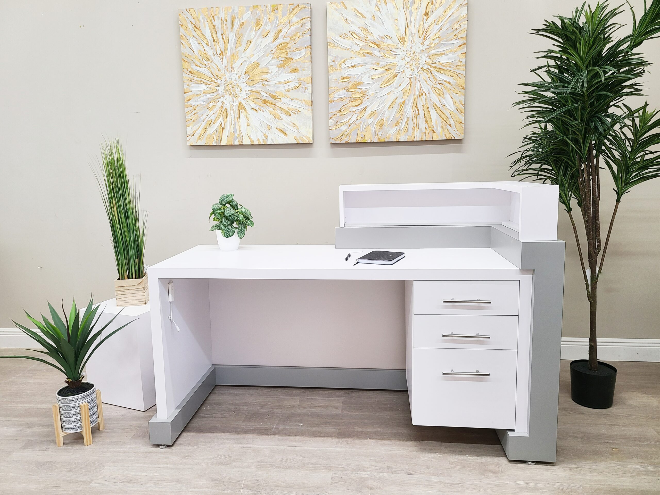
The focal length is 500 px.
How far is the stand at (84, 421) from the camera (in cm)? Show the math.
Opposite edges: (99, 390), (57, 446)
Actual size ≈ 30.0 cm
Apparent size = √((99 − 57)² + (446 − 390)²) = 70 px
Depth = focal length × actual size / apparent size = 500 × 30.0 / 70 = 214.3 cm
